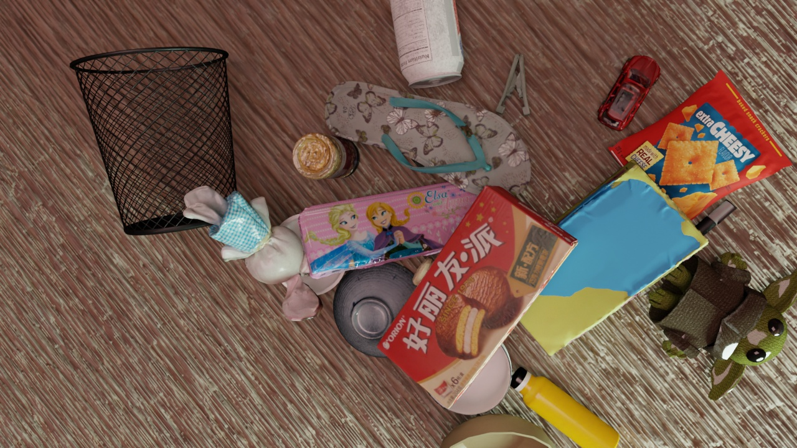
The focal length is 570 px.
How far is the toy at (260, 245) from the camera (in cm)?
70.5
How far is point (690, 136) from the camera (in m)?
0.644
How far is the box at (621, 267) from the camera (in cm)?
67.3
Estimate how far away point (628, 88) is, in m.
0.658
